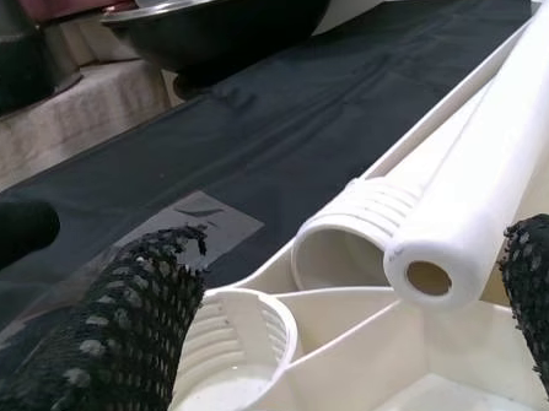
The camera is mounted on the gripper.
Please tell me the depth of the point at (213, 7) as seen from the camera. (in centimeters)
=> The depth is 58.6 cm.
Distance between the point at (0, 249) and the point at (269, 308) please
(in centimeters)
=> About 8.3 cm apart.
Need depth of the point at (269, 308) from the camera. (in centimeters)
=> Looks like 15.5 cm.
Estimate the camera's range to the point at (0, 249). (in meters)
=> About 0.155 m from the camera.
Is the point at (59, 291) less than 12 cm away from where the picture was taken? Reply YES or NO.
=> NO.
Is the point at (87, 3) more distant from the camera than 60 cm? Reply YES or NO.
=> YES.
